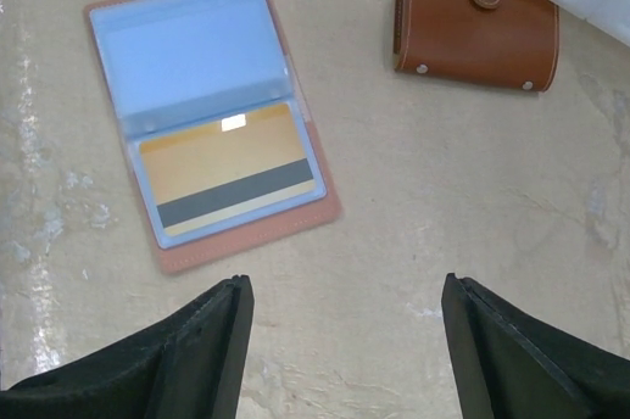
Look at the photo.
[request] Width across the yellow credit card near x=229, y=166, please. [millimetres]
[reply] The yellow credit card near x=229, y=166: about 57 mm.
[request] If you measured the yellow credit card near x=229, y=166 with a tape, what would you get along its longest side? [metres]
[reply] Somewhere around 0.088 m.
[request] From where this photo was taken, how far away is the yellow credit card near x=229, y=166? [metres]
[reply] That's 0.293 m.
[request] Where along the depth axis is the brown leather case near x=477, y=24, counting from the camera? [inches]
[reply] Its depth is about 13.1 in.
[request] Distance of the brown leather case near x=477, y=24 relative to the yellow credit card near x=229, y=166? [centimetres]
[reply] My estimate is 17.5 cm.
